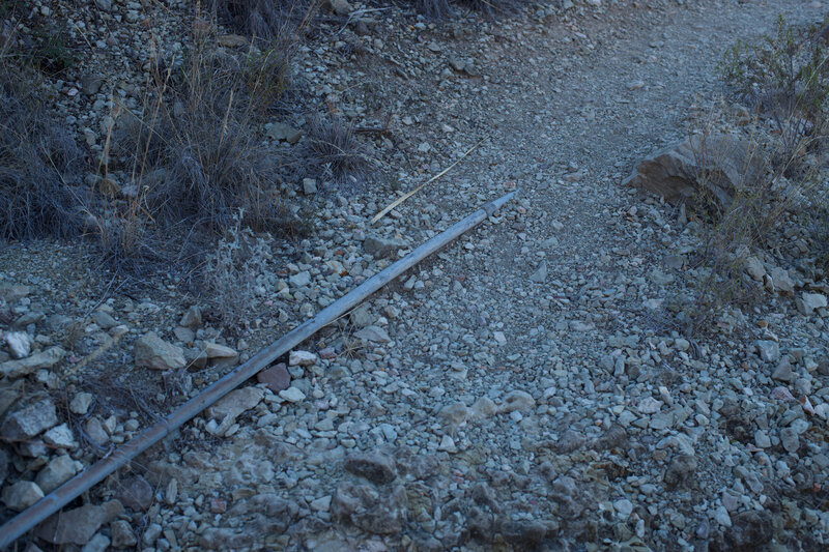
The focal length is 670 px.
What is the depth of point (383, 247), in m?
3.500
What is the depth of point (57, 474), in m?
2.236
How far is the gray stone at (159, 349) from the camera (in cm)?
265.6
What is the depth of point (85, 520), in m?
2.191
